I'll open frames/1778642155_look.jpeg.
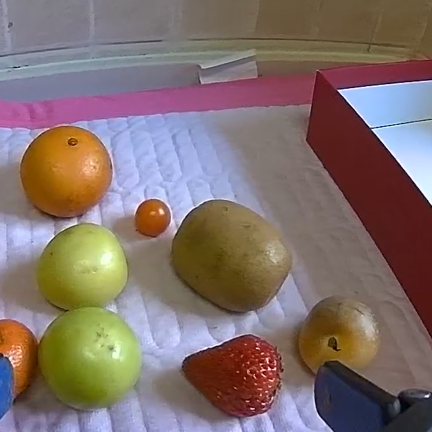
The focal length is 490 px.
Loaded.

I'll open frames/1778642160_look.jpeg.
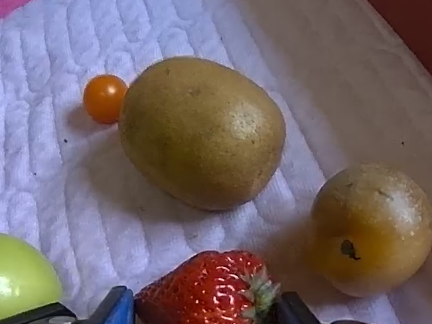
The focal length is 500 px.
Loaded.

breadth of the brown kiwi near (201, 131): 2.6 inches
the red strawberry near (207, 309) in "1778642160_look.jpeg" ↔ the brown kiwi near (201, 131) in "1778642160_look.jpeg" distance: 2.7 inches
